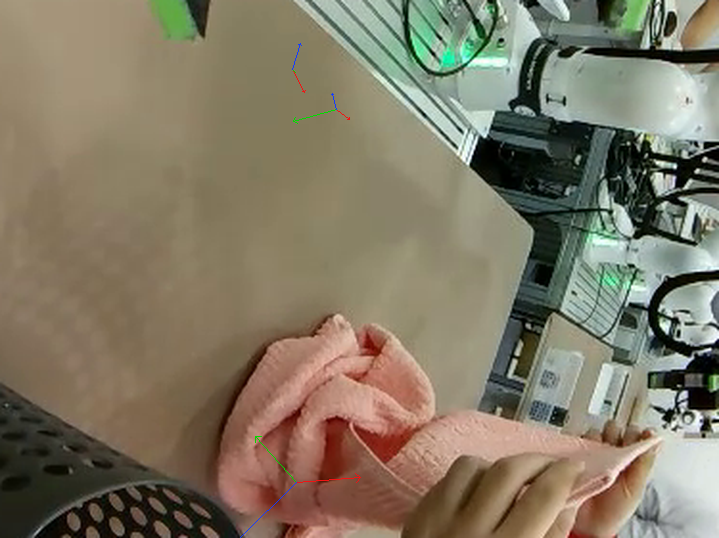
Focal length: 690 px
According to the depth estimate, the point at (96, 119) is 44.4 centimeters from the camera.
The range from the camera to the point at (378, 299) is 81.5 centimeters.
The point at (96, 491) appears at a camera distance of 26.9 centimeters.
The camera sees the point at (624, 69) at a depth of 94.9 centimeters.
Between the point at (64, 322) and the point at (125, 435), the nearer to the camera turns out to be the point at (64, 322).
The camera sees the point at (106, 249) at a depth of 48.3 centimeters.
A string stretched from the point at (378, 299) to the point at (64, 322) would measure 41.9 centimeters.
